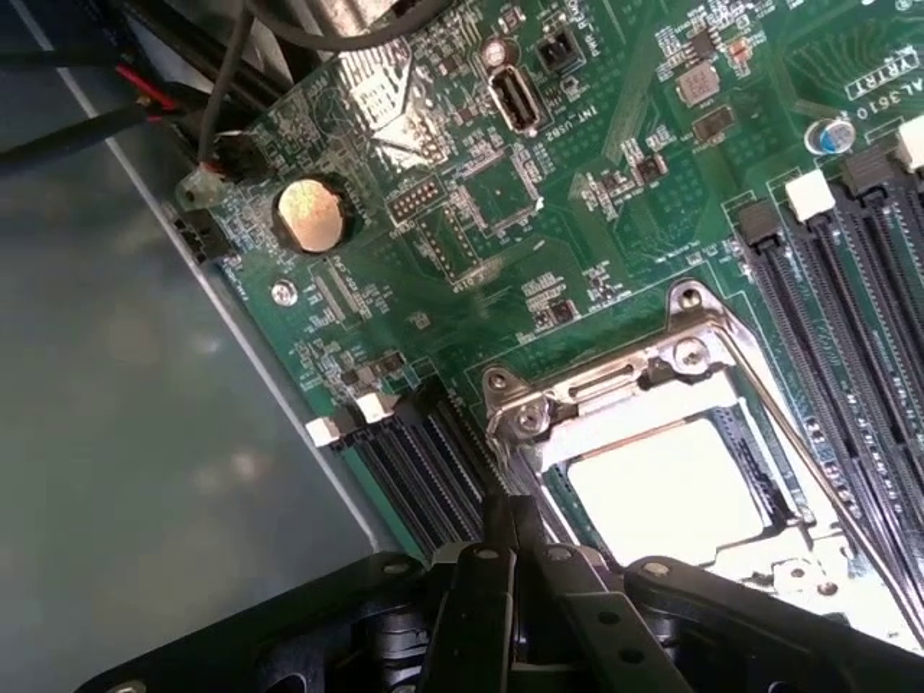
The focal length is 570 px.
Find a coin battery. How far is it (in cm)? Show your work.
Location: (311, 215)
Edges: (311, 179), (311, 253)
Size in pixels = 253 − 179 = 74 px
Actual size ≈ 2.0 cm
Depth = focal length × actual size / size in pixels = 570 × 2.0 / 74 = 15.4 cm
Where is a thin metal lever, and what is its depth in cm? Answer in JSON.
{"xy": [830, 484], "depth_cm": 14.5}
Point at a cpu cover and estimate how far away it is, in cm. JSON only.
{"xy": [607, 394], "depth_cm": 15.0}
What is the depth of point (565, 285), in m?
0.148
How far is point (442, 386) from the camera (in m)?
0.168
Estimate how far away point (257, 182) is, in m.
0.159
